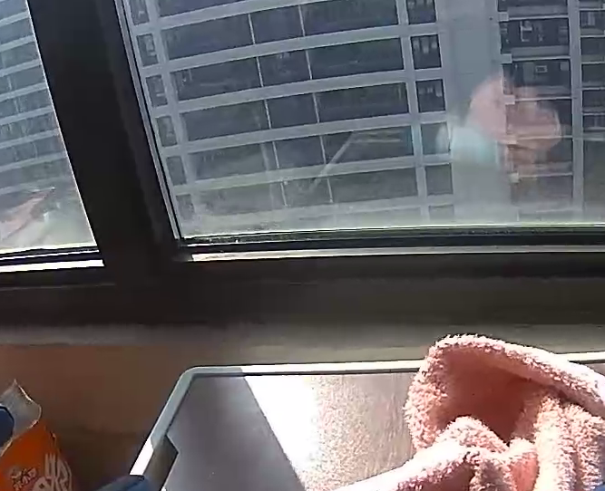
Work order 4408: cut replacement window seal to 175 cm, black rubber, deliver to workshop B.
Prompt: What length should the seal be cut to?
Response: 175 cm

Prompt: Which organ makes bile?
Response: The liver

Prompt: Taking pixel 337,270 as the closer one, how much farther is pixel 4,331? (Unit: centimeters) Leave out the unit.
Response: 12.0

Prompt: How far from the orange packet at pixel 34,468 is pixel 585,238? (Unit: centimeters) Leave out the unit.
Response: 51.8

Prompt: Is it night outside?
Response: No, it's daytime.

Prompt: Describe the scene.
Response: A fluffy pink cloth lies on a flat surface with a pale rim, beside a dark-framed window. Bright sunlight falls across the surface, and an orange package is partly visible at the lower left. Tall buildings with rows of windows can be seen outside.

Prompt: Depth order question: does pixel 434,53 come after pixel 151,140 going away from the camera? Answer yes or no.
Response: no

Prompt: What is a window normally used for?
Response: It lets in light and gives a view outside, and many can be opened for fresh air.

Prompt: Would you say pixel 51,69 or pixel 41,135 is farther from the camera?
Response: pixel 41,135

